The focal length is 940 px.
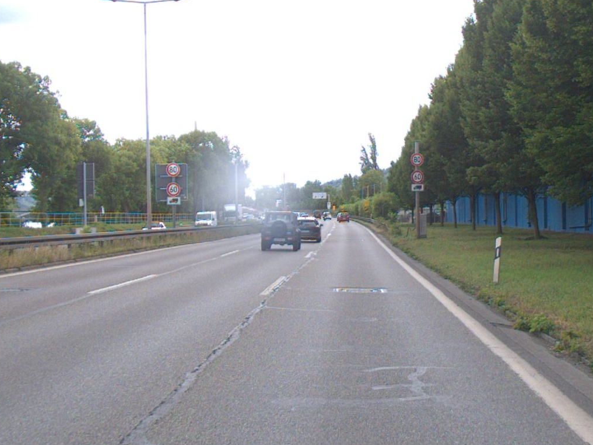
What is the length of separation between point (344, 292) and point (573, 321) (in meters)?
6.62

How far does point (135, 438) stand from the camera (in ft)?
21.8

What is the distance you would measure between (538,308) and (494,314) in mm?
744

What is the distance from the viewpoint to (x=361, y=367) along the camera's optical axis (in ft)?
31.2

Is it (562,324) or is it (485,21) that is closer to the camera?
(562,324)

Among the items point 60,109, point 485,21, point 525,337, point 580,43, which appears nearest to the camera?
point 525,337

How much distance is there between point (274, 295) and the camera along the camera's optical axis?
60.6ft

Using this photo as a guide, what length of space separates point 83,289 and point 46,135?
60348 mm

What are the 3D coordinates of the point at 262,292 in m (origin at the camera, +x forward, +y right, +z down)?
(19.36, -0.69, 1.36)

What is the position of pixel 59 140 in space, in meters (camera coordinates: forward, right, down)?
(79.01, -19.38, -6.41)

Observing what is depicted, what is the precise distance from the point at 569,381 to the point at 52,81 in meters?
75.9

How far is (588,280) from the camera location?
20.4 metres

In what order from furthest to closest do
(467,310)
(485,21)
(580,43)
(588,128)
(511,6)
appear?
(485,21) → (511,6) → (580,43) → (588,128) → (467,310)

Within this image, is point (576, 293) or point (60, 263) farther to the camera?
point (60, 263)

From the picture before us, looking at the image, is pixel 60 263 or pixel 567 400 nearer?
pixel 567 400

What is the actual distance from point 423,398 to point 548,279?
45.4ft

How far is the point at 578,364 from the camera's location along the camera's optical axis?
33.2 ft

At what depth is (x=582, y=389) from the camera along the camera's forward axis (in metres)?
8.50

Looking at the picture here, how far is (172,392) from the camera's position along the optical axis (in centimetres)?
829

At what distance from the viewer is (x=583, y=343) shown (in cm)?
1068

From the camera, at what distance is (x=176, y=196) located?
53884 millimetres

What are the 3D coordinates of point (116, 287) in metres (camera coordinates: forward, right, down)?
(20.17, -3.77, 1.29)

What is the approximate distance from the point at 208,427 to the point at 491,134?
3112cm
